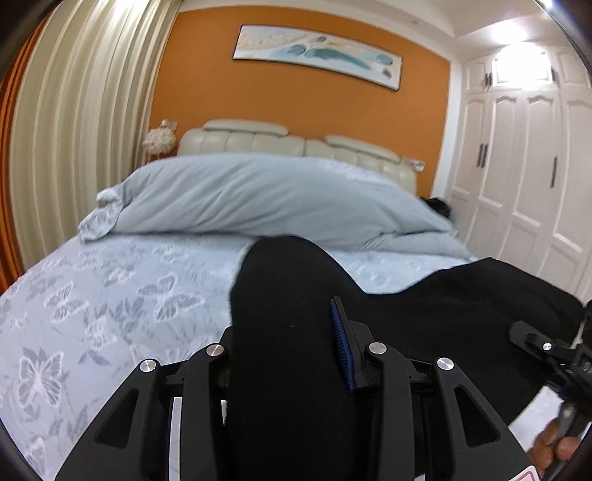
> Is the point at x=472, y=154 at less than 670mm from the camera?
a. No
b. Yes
a.
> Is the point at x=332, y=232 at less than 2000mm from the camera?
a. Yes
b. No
a.
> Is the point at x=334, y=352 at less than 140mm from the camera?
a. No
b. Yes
b.
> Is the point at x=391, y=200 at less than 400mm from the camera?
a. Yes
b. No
b.
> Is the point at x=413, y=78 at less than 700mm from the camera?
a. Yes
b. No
b.
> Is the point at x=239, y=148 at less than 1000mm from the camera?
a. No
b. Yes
a.
